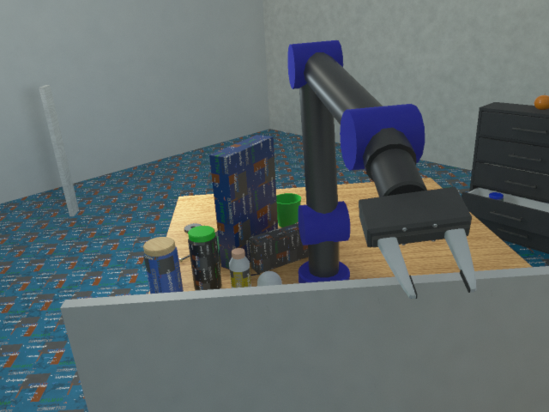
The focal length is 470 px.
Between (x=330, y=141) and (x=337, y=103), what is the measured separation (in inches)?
8.36

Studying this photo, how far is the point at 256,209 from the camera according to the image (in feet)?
3.933

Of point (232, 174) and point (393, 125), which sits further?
point (232, 174)

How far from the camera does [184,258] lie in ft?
4.091

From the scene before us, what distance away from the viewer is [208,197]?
1.660 m

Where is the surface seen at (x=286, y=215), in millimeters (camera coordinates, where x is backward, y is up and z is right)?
(-1375, -27, 33)

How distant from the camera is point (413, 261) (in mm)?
1193

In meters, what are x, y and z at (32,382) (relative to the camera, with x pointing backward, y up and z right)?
(-1.703, -0.666, -0.914)

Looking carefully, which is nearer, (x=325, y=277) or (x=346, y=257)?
(x=325, y=277)

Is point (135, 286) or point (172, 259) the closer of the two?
point (172, 259)

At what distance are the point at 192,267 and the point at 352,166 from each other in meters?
0.523

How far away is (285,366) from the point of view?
2.273ft

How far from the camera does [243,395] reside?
27.92 inches

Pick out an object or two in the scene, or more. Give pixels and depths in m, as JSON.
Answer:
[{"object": "cup", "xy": [287, 209], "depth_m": 1.365}, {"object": "jar", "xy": [162, 265], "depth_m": 1.005}, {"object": "box", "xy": [276, 248], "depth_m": 1.171}]

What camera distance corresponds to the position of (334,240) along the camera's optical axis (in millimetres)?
1041

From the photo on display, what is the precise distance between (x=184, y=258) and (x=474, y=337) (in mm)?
766

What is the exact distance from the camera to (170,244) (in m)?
1.019

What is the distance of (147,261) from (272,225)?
0.391 m
